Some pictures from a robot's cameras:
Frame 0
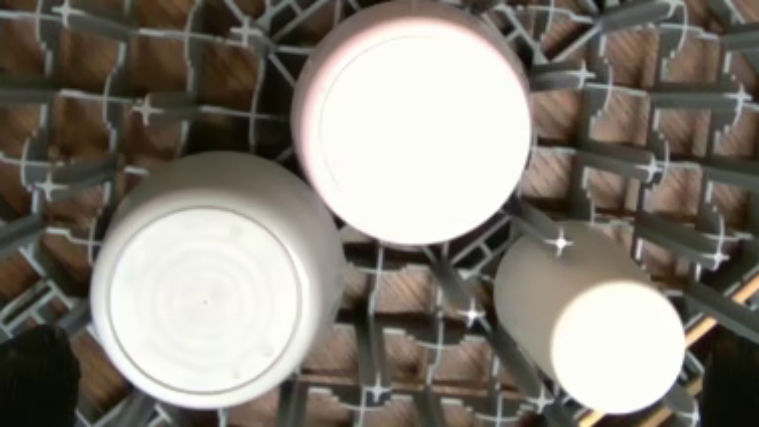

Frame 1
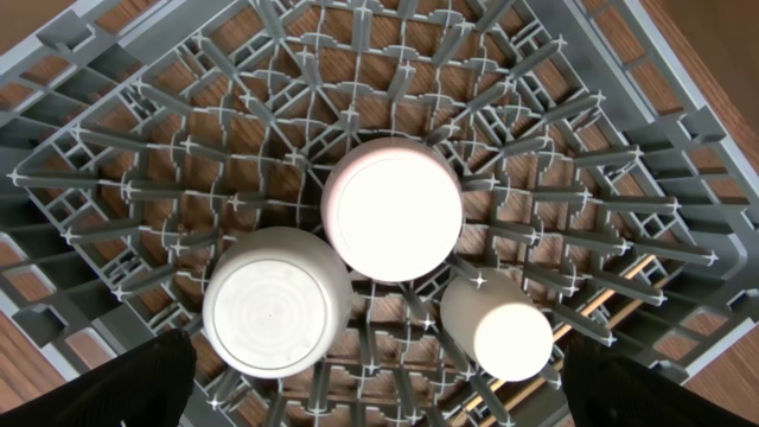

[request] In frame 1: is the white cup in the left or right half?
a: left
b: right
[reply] b
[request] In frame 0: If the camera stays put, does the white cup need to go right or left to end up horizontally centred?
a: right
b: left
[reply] b
